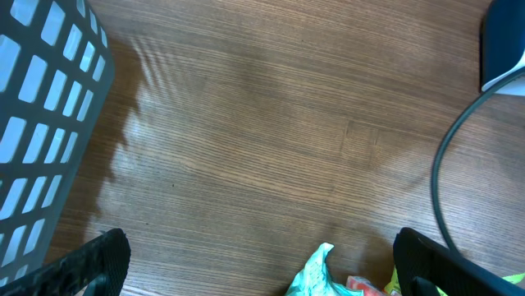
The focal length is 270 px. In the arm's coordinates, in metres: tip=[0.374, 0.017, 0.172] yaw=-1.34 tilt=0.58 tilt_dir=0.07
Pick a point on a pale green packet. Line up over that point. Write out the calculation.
Pale green packet: pixel (312, 283)
Spot straight below the gripper: (243, 201)
Offset right in the image ≈ 0.065 m
Offset up in the image ≈ -0.071 m
Image right, in the arm's axes = (cos(yaw), sin(yaw)) = (cos(-1.34), sin(-1.34)) = (0.229, -0.973)
Image up, in the arm's axes = (-sin(yaw), cos(yaw)) = (0.973, 0.229)
Move = offset right × image right + offset up × image up = 0.065 × (0.229, -0.973) + (-0.071) × (0.973, 0.229) = (-0.054, -0.080) m
New position = tip + move = (0.374, 0.017) + (-0.054, -0.080) = (0.320, -0.063) m
Distance to move = √((-0.054)² + (-0.080)²) = 0.097 m
Already lined up (within 0.02 m)? 0.097 ≥ 0.02, so no
